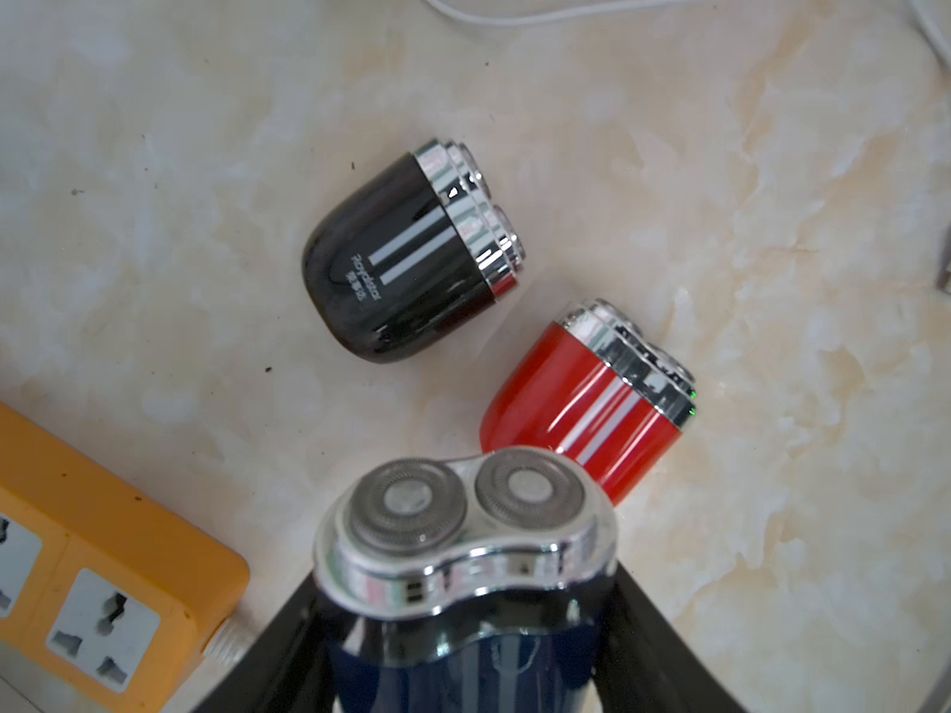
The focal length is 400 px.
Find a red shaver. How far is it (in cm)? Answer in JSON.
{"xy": [597, 397], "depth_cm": 12.7}
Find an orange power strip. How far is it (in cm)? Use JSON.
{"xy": [90, 577], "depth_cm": 14.3}
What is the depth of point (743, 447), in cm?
15.9
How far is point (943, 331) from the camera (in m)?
0.153
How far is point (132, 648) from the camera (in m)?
0.144
